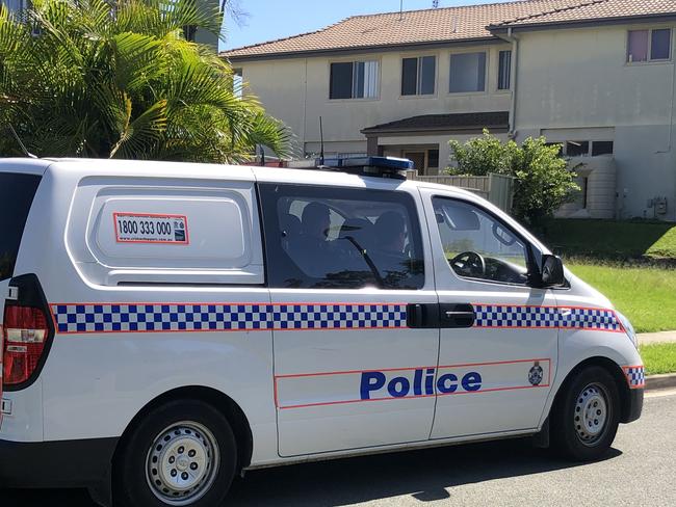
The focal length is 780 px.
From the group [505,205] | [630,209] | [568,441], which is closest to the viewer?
[568,441]

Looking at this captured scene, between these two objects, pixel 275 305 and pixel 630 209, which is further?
pixel 630 209

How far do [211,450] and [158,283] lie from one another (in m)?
1.02

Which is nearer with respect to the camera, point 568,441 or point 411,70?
point 568,441

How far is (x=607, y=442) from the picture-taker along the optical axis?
6062 mm

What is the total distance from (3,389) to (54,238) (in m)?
0.79

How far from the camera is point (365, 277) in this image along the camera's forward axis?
4.95 metres

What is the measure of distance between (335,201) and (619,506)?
265 centimetres

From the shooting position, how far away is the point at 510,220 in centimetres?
576

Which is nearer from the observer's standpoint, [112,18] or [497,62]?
[112,18]

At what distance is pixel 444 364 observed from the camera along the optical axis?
201 inches

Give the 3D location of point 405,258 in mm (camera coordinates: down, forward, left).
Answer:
(31, 5141, -442)

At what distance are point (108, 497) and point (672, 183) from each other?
24152 millimetres

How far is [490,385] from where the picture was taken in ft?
17.5

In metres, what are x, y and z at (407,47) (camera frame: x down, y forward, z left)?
(-7.65, 28.88, -2.56)

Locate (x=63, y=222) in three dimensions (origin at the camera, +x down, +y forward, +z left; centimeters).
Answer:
(-16, 400, 141)

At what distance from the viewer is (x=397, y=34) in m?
30.3

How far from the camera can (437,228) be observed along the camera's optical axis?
5.29 metres

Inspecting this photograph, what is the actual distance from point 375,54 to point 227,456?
87.9 ft

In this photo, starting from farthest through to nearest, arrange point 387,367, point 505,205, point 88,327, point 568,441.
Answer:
point 505,205, point 568,441, point 387,367, point 88,327

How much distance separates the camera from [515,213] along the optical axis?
22703mm

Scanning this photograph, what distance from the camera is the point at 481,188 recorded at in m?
16.4

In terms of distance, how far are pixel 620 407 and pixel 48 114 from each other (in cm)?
656
